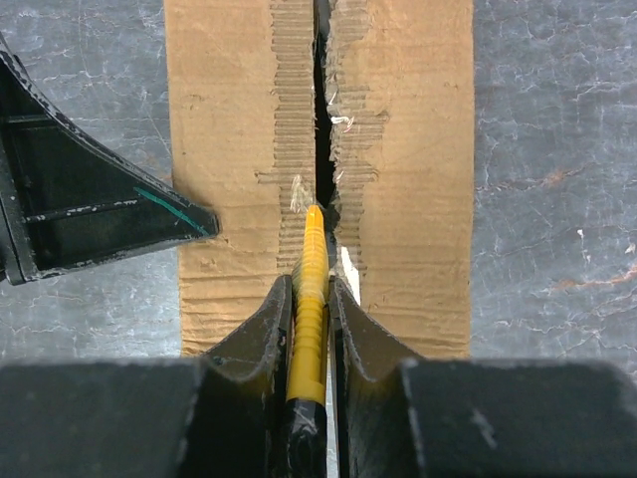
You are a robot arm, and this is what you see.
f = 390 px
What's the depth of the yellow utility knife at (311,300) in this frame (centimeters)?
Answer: 12.3 cm
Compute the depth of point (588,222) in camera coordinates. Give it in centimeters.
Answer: 35.5 cm
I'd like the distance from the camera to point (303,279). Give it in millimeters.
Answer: 133 mm
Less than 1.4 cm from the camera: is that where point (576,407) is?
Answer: no
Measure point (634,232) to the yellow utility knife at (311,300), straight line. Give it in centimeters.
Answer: 37.4 cm
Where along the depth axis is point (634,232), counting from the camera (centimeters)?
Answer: 35.3 cm
